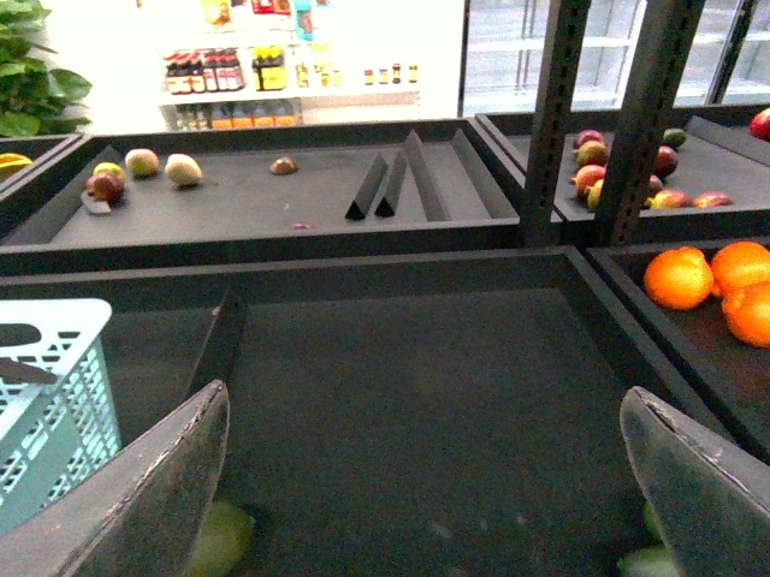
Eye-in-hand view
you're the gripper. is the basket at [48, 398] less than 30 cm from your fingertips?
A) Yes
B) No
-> B
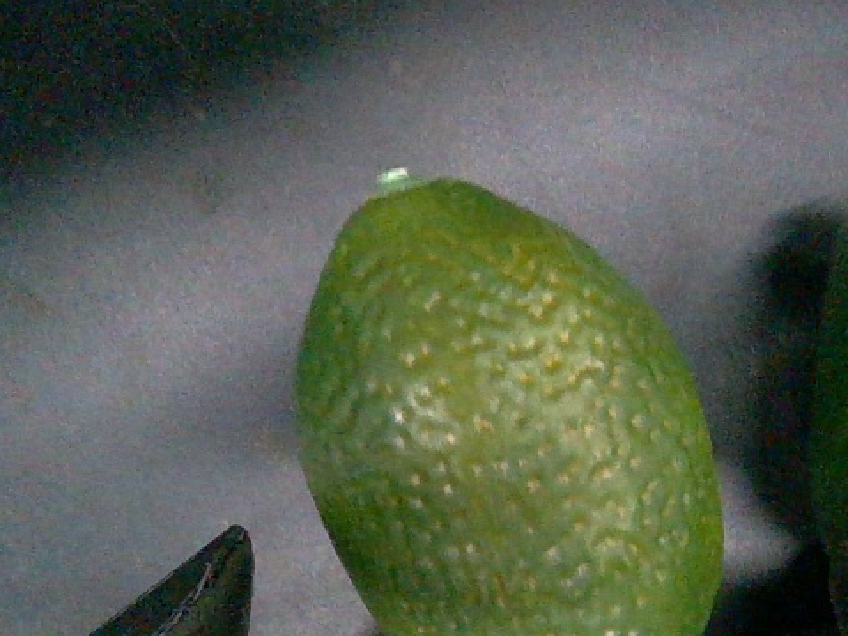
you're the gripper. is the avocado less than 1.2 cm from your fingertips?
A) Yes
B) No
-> B
